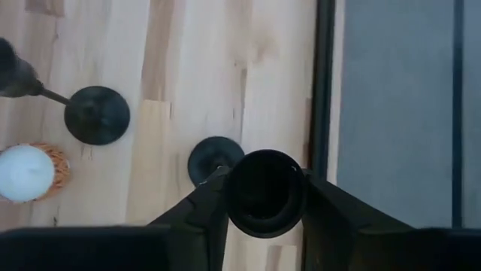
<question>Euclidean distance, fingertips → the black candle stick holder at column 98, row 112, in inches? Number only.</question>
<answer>9.3</answer>
